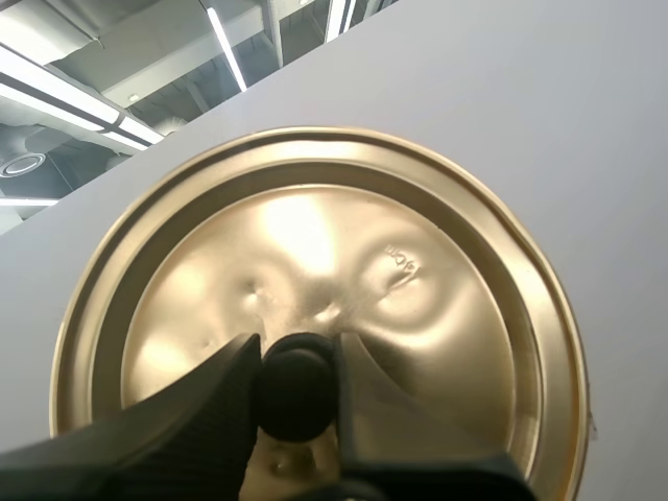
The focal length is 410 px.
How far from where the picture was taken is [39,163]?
168.8 centimetres

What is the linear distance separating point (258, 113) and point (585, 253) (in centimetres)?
34.3

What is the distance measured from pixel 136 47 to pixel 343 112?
190.9cm

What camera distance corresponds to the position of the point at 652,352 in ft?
1.392

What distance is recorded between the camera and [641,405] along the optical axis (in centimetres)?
43.1

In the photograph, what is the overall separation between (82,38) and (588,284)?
200.8 centimetres

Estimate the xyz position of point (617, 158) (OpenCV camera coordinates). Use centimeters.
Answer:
(26.9, -8.9, 39.2)

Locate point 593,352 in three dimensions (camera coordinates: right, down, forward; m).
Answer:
(0.258, 0.105, 0.412)

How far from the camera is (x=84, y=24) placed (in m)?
1.589

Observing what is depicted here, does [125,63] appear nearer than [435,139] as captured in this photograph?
No

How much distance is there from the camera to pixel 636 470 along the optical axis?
1.427 feet

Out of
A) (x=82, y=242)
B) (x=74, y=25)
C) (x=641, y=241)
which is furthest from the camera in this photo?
(x=74, y=25)

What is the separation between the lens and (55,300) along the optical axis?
1.210ft

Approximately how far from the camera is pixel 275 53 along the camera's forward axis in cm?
210.2

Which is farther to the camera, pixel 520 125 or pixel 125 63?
pixel 125 63

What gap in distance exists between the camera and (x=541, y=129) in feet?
1.252

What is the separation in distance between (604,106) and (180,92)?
217.6 centimetres

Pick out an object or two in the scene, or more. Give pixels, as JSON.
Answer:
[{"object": "lid", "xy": [314, 239]}]
